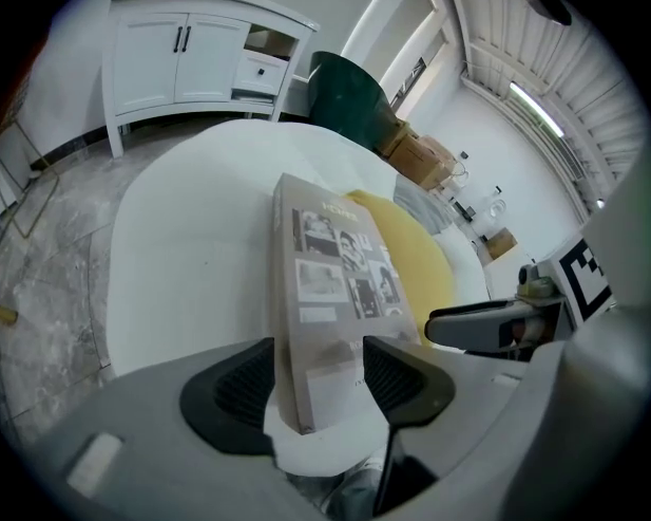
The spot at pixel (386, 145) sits 1702 millimetres from the camera.
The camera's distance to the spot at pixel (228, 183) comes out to 198 millimetres.
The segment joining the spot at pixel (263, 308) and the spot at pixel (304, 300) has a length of 54 millimetres.
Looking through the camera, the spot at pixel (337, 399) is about 92 millimetres away.
